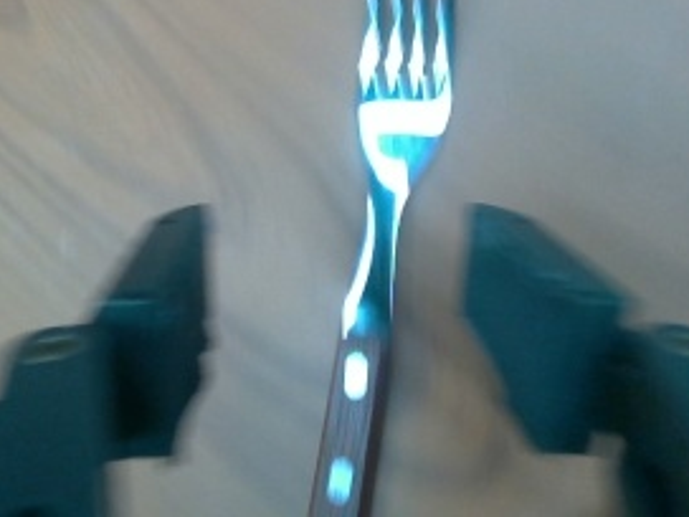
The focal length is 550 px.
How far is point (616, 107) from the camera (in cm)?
13.5
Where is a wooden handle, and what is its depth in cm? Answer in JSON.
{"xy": [348, 452], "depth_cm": 14.8}
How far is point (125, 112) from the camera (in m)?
0.174
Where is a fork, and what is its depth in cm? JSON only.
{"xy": [404, 72], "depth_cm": 15.0}
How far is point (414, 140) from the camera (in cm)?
14.9
